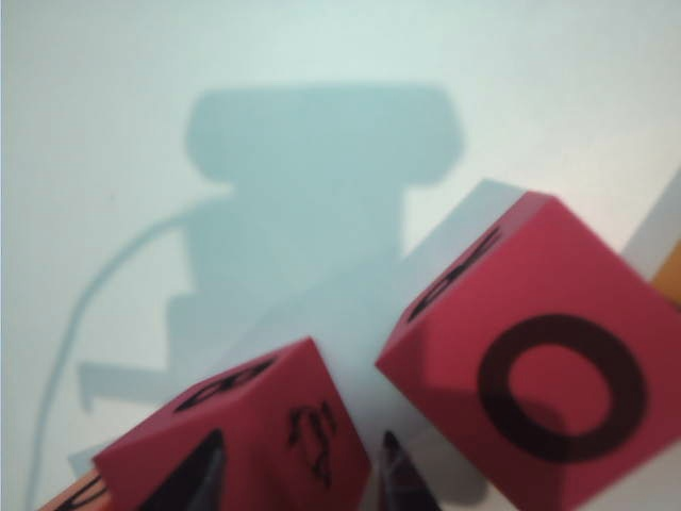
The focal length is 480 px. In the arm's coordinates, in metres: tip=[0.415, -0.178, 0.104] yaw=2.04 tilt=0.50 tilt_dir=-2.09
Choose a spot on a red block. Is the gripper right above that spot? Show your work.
Red block: at (537, 351)
Where the gripper would land: (380, 355)
Error right in the picture ≈ 0.043 m
Error up in the picture ≈ 0.020 m
Picture right, in the arm's axes = (cos(yaw), sin(yaw)) = (cos(2.04), sin(2.04)) = (-0.452, 0.892)
Picture up, in the arm's axes = (-sin(yaw), cos(yaw)) = (-0.892, -0.452)
Move = error right × picture right + error up × picture up = 0.043 × (-0.452, 0.892) + 0.020 × (-0.892, -0.452) = (-0.037, 0.029) m
Target = tip + move = (0.415, -0.178) + (-0.037, 0.029) = (0.378, -0.149) m
Length of the move = √((-0.037)² + 0.029²) = 0.047 m
Lined up (within 0.02 m)? 0.047 ≥ 0.02, so no
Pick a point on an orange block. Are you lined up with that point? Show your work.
Orange block: at (86, 495)
Where the gripper would land: (380, 355)
Error right in the picture ≈ -0.087 m
Error up in the picture ≈ -0.046 m
Picture right, in the arm's axes = (cos(yaw), sin(yaw)) = (cos(2.04), sin(2.04)) = (-0.452, 0.892)
Picture up, in the arm's axes = (-sin(yaw), cos(yaw)) = (-0.892, -0.452)
Move = error right × picture right + error up × picture up = -0.087 × (-0.452, 0.892) + (-0.046) × (-0.892, -0.452) = (0.080, -0.057) m
Target = tip + move = (0.415, -0.178) + (0.080, -0.057) = (0.495, -0.235) m
Length of the move = √(0.080² + (-0.057)²) = 0.098 m
Lined up (within 0.02 m)? 0.098 ≥ 0.02, so no
